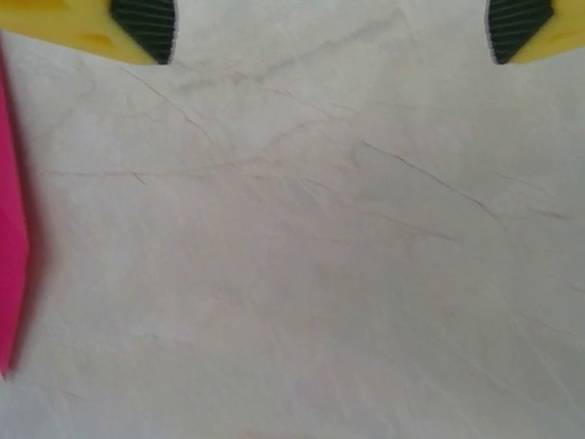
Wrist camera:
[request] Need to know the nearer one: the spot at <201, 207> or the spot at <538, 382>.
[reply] The spot at <538, 382>
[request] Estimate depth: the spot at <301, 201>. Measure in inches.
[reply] Around 8.2 in
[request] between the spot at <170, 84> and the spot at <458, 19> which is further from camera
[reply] The spot at <170, 84>
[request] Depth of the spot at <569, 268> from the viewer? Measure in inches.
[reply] Around 6.6 in
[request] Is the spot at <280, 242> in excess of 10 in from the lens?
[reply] No
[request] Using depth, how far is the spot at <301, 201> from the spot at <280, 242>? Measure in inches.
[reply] Around 0.8 in
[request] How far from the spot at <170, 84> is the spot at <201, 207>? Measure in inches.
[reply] Around 2.3 in
